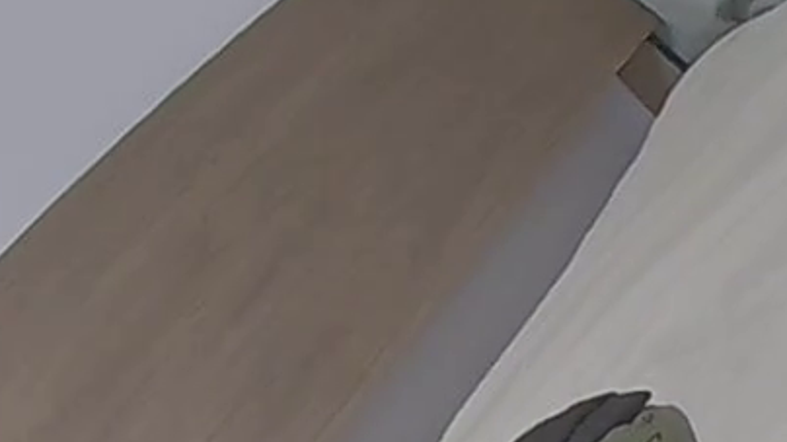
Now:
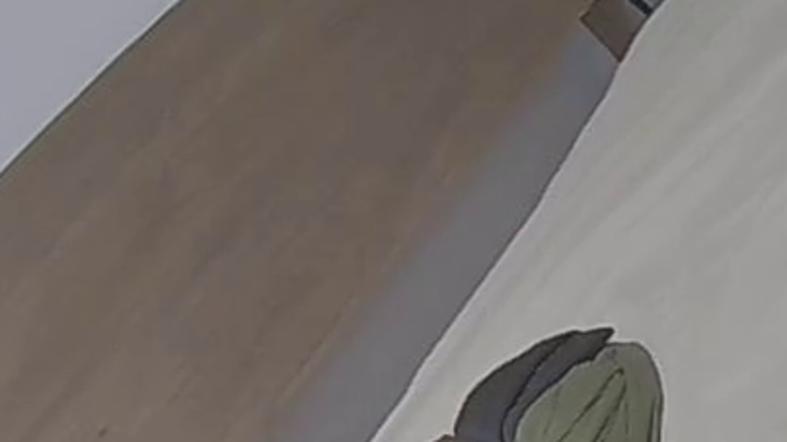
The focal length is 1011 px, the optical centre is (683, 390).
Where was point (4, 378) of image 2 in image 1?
[41, 419]
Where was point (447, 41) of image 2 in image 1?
[485, 95]
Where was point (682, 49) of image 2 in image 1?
[718, 109]
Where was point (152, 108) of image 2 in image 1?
[194, 154]
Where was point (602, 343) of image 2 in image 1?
[640, 406]
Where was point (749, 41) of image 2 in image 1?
[785, 103]
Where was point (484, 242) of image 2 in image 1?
[518, 295]
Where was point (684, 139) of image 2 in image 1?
[721, 200]
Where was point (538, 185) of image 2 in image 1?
[573, 239]
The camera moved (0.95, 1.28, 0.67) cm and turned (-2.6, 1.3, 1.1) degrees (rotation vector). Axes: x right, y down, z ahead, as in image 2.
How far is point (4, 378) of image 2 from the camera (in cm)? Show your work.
Same point in image 1: (41, 419)
Lens distortion: too large to triangulate
Estimated depth ≈ 88.0 cm
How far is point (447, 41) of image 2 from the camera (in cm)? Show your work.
Same point in image 1: (485, 95)
Lens distortion: too large to triangulate
Estimated depth ≈ 127.5 cm
